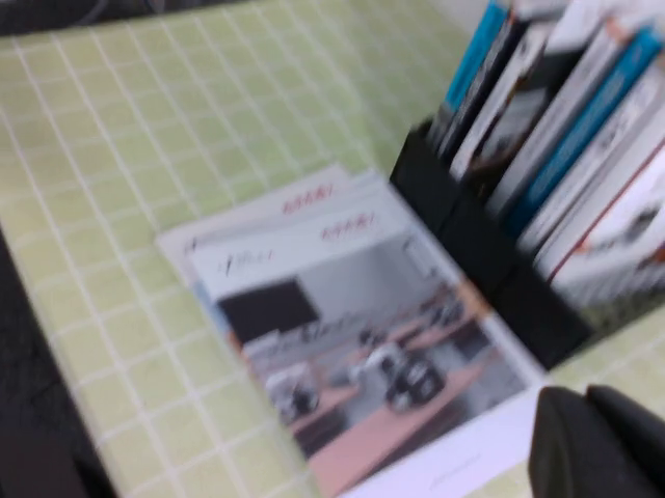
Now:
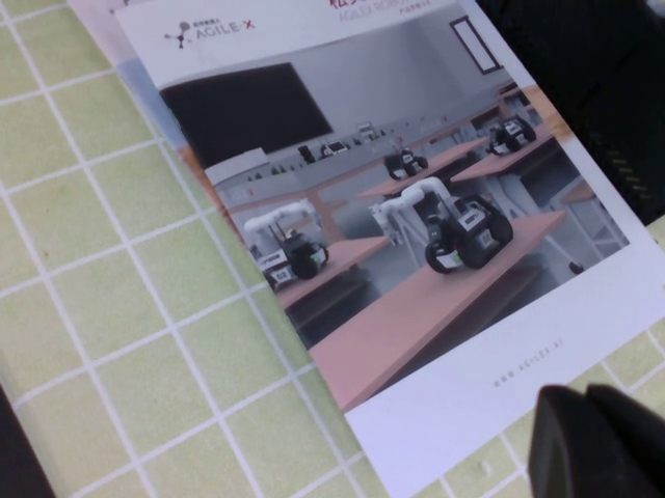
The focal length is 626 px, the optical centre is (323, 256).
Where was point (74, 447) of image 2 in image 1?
out of view
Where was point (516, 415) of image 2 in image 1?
out of view
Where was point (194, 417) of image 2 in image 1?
out of view
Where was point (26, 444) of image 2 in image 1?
out of view
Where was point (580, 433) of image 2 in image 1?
on the gripper
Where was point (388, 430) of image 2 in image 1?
out of view
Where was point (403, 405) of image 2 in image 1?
out of view
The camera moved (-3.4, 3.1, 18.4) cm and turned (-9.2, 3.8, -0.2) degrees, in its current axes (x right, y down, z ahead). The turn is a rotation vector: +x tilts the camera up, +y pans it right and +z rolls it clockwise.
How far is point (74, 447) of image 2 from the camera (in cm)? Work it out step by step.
In image 1: out of view, so can't triangulate
Estimated depth ≈ 27.2 cm
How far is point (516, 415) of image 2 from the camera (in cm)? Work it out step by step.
In image 1: out of view, so can't triangulate
Estimated depth ≈ 32.0 cm
